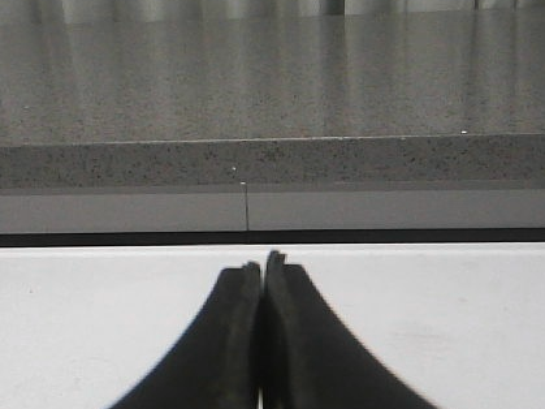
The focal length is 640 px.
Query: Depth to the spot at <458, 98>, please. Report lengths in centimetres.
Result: 58.4cm
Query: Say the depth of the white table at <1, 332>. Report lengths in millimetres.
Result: 457mm
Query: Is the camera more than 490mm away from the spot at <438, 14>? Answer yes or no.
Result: yes
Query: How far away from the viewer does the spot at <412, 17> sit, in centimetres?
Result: 100.1cm
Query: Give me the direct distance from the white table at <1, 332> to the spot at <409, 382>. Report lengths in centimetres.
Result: 28.0cm
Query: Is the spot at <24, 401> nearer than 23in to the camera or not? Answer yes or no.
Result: yes
